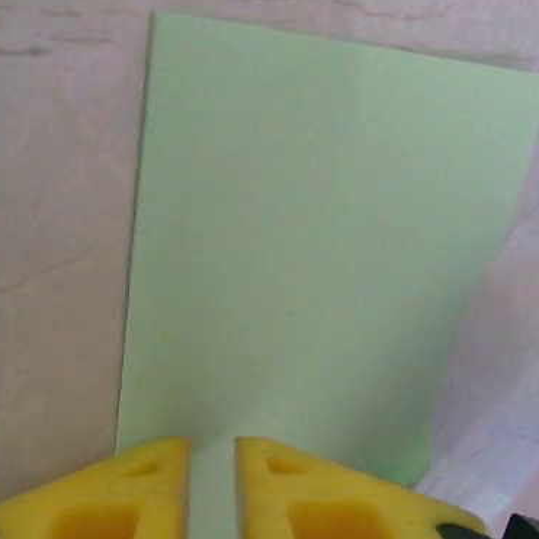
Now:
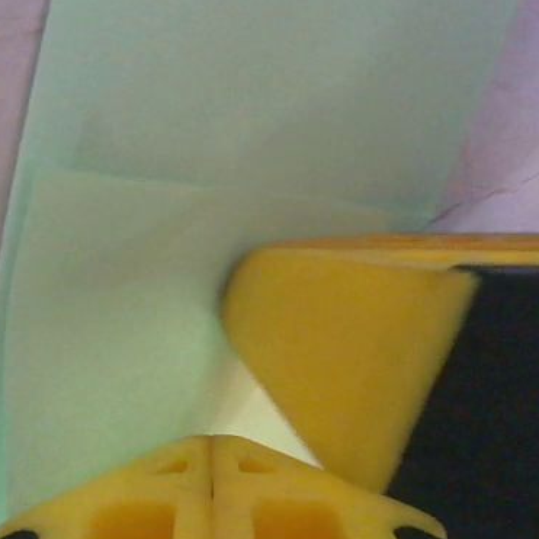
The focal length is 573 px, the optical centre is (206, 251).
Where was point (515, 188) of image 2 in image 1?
[484, 448]
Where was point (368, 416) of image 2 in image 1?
out of view
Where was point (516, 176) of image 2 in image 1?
[485, 441]
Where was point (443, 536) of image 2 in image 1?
on the gripper
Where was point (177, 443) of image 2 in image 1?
on the gripper
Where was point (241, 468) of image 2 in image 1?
on the gripper
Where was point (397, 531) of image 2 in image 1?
on the gripper
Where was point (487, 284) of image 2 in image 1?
out of view
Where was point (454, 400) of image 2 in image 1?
out of view
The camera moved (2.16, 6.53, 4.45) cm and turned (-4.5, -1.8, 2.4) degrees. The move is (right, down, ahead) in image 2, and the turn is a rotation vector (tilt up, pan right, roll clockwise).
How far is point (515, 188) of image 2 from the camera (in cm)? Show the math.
In image 1: (484, 448)
Lens distortion: small
Corrected for the turn = (484, 448) rotated by (4.5, 1.8, -2.4) degrees = (507, 390)
Shift in y = 390 - 188 = 202 px
Pixels from centre = 390 - 251 = 139 px
Depth = (focal length * move down - pixels from centre * move ahead) / shift = (573 * 6.53 - 139 * 4.45) / 202 = (3741.69 - 618.55) / 202 = 3123.14 / 202 = 15.5 cm
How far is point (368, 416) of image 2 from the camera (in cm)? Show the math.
In image 1: out of view, so can't triangulate
Depth by eye: about 7.4 cm
